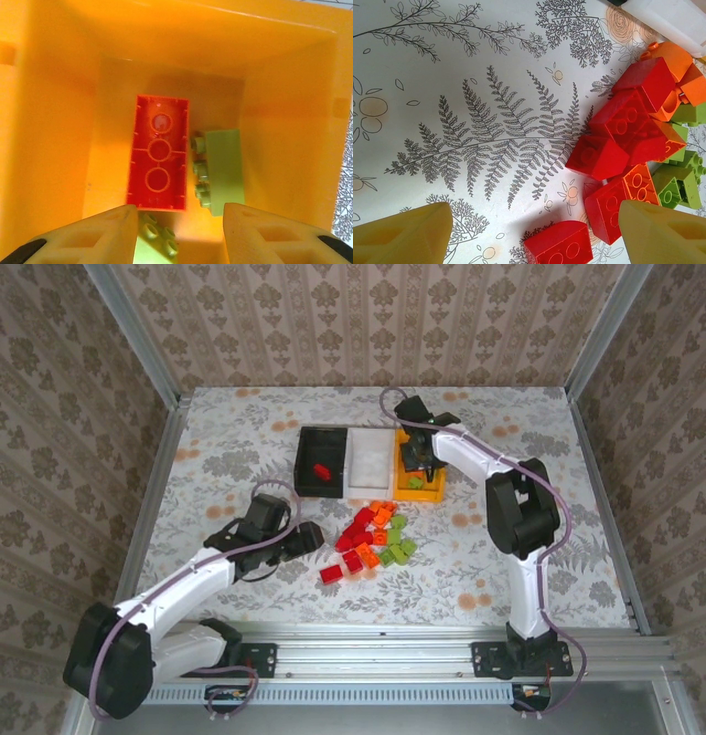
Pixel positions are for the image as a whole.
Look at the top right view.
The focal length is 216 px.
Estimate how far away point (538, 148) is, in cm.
16.7
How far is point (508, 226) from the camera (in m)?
0.159
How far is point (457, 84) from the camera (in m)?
0.137
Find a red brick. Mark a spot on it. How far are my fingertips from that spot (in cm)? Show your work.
Where the fingertips would meet: at (535, 210), depth ≈ 9.4 cm
Red brick: at (558, 245), depth ≈ 15.2 cm
Forward = object depth - fingertip depth = 15.2 - 9.4 = 5.8 cm
Right of the fingertips ≈ 1.8 cm
Down from the fingertips ≈ 4.6 cm
Straight-line distance = √(forward² + right² + down²) = √(5.8² + 1.8² + 4.6²) = 7.6 cm
